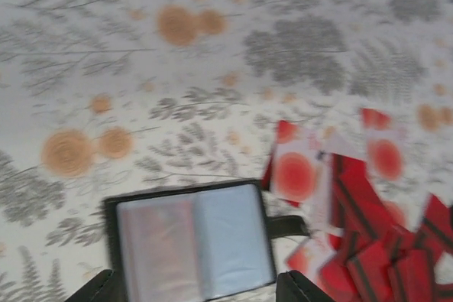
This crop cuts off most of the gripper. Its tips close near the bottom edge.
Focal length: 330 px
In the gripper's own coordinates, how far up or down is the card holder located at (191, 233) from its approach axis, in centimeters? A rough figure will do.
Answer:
Down by 11 centimetres
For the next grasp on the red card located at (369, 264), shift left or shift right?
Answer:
Right
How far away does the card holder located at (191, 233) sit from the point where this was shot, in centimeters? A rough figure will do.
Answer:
29 centimetres
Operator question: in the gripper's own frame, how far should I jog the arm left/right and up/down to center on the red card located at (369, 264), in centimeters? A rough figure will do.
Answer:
Right by 19 centimetres and down by 18 centimetres
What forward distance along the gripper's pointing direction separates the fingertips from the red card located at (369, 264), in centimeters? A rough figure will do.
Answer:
21 centimetres
